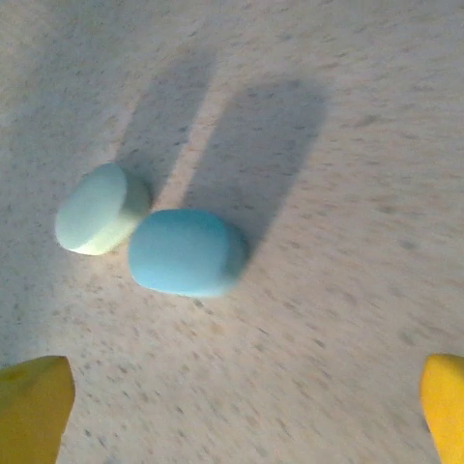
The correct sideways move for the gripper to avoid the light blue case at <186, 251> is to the right.
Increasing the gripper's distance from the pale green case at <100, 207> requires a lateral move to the right.
